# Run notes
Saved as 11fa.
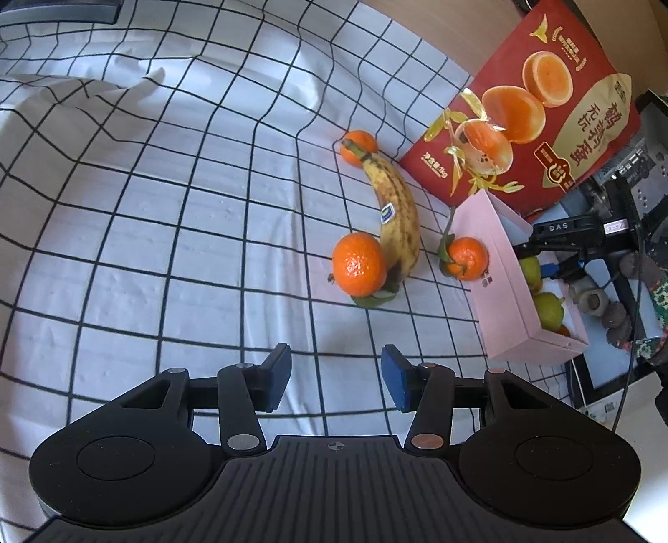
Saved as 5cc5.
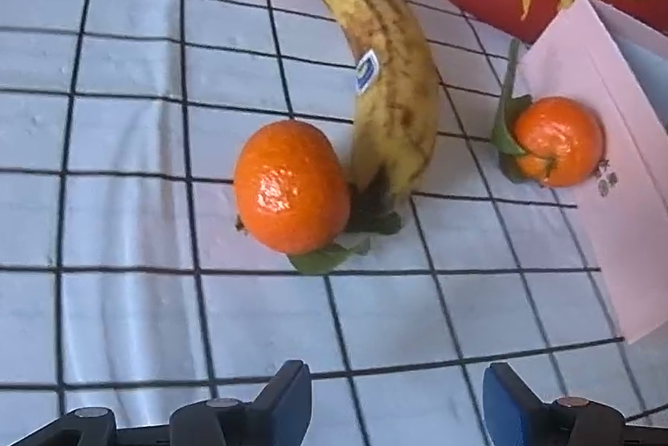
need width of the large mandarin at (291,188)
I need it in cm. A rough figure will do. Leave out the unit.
4

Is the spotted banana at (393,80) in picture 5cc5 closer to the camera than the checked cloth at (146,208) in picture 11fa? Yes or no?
No.

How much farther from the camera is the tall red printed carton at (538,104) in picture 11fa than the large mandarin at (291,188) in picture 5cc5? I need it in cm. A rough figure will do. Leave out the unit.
9

